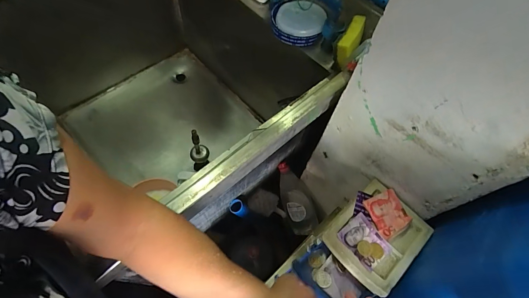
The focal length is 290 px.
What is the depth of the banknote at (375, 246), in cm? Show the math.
Edges: (347, 222), (391, 269)
True span ≈ 11.1 cm
Span in pixels = √((391 - 347)² + (269 - 222)²) = 64 px
Depth = focal length × true span / span in pixels = 290 × 11.1 / 64 = 50.3 cm
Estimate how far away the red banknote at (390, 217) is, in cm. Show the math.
Edges: (376, 195), (400, 233)
True span ≈ 8.2 cm
Span in pixels = √((400 - 376)² + (233 - 195)²) = 45 px
Depth = focal length × true span / span in pixels = 290 × 8.2 / 45 = 52.8 cm
